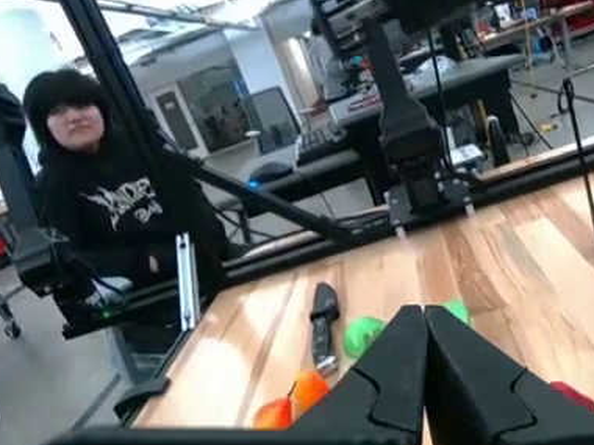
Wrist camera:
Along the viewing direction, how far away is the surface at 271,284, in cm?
78.7 centimeters
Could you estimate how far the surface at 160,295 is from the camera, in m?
0.882 meters
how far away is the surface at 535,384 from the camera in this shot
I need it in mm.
65 millimeters
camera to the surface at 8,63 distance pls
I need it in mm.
4289 millimeters
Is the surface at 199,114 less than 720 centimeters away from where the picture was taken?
yes
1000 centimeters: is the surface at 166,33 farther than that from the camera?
no
